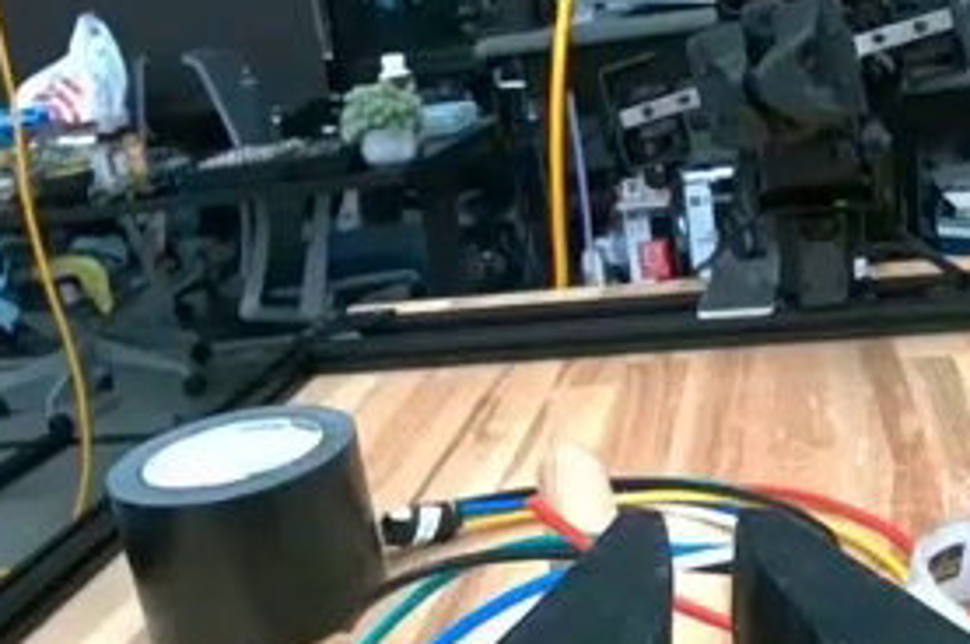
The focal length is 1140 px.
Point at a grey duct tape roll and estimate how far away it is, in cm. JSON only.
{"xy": [239, 491], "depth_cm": 44.6}
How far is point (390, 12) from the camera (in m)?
3.598
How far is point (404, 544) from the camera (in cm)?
52.9
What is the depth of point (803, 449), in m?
0.594
